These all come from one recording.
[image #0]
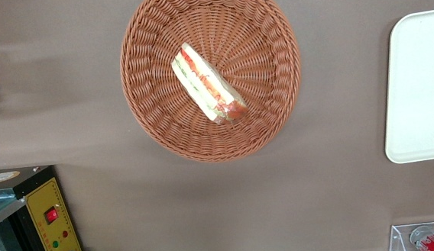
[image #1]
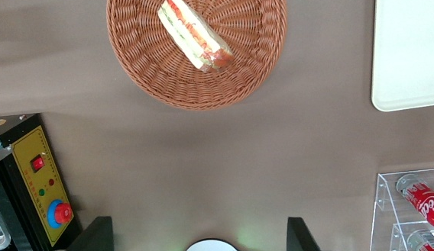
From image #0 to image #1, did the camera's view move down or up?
down

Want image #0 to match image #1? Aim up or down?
down

